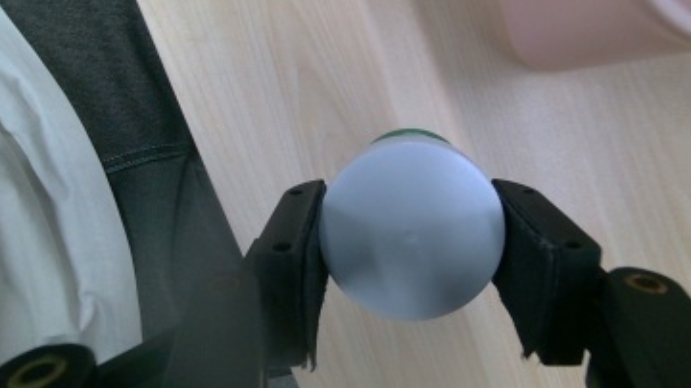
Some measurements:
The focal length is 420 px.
Operator: Direction check: does moving the bottle to the pink box at (x=578, y=16) mean going left or right in the image?
Robot: right
Operator: Is the bottle too wide for fingers limited to a 2 cm opening? (Y/N)
Robot: Y.
Operator: From what you can see on screen, is the pink box at (x=578, y=16) up or down from the bottle?
Robot: up
